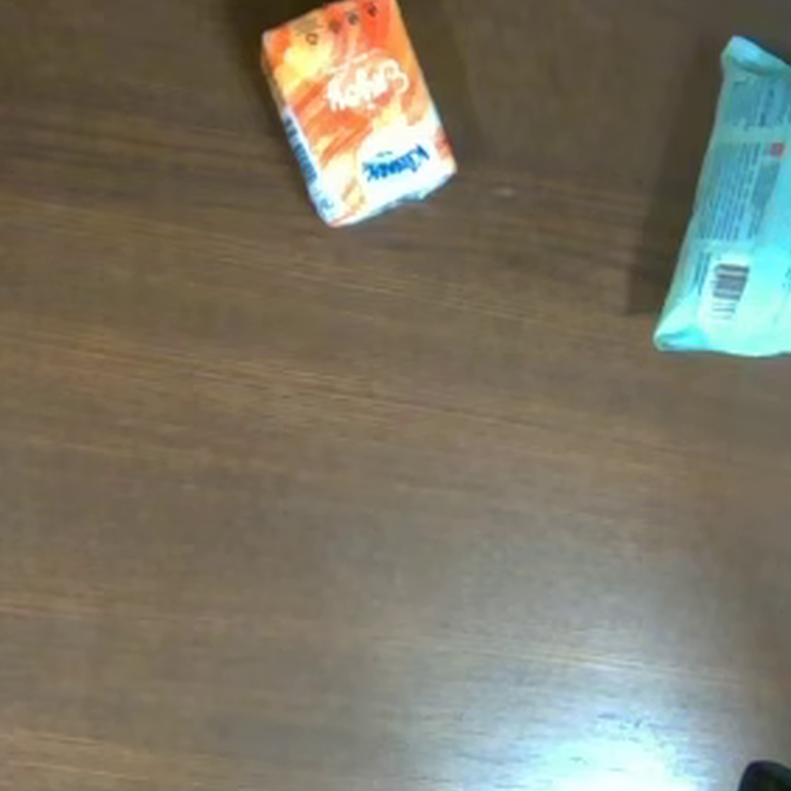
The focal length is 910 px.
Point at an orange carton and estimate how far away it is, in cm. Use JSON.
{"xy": [349, 85], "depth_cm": 34.1}
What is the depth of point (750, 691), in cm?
43.3
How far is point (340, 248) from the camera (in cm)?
37.6
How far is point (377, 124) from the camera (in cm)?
34.6
